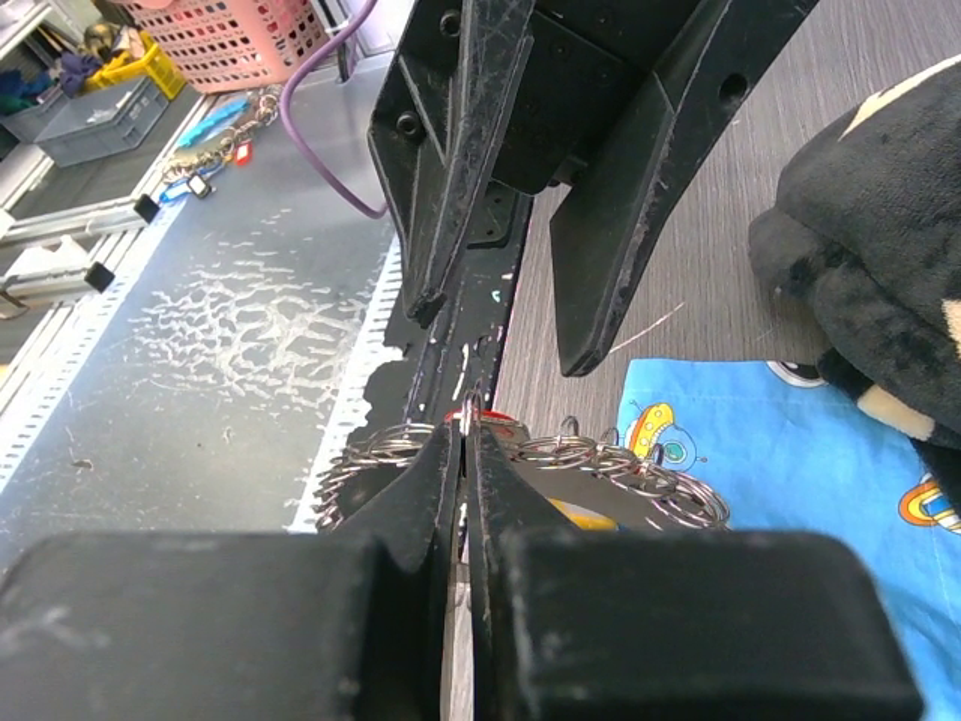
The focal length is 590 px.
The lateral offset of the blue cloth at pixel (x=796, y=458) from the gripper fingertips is 183 millimetres to the right.
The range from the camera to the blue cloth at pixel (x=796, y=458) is 326 millimetres.
